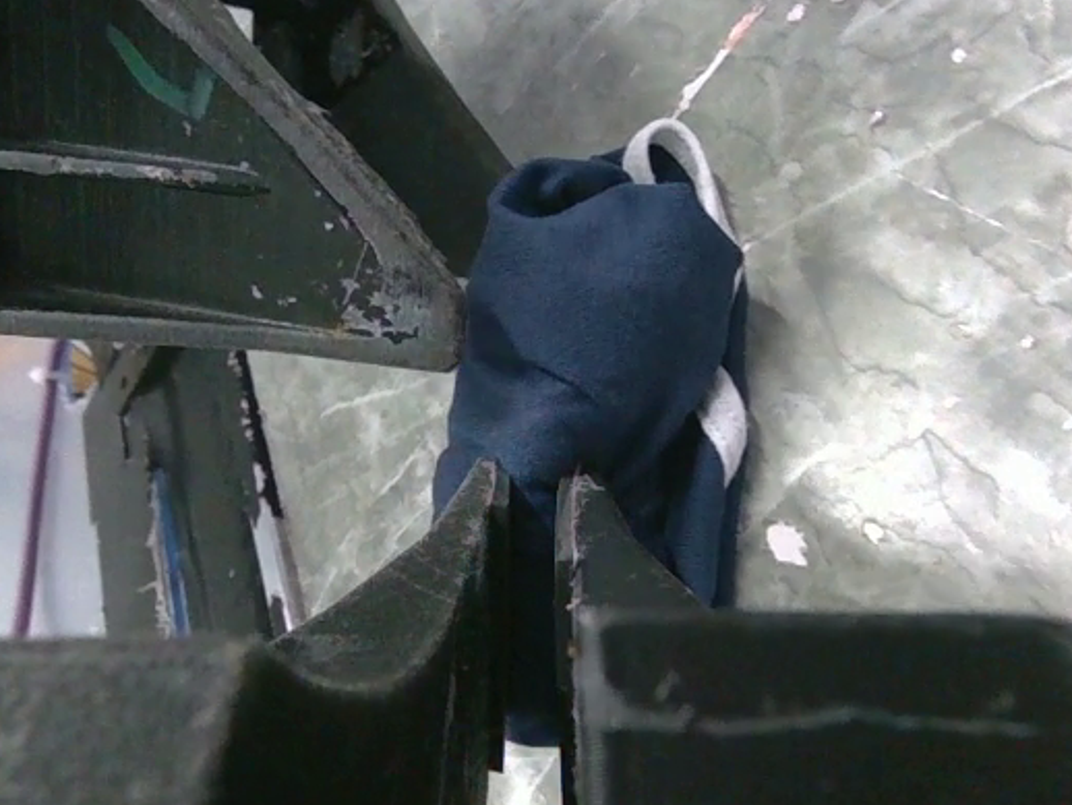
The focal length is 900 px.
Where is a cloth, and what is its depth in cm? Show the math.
Position in the image: (603, 365)
Endpoints: (449, 419), (744, 445)
Apparent span = sqrt((744 - 449)^2 + (445 - 419)^2) = 296 px
Physical span ≈ 4.9 cm
Distance from the camera = focal length * physical span / apparent span = 900 * 4.9 / 296 = 14.9 cm
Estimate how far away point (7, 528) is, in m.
0.487
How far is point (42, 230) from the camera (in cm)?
13.2
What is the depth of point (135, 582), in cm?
32.5
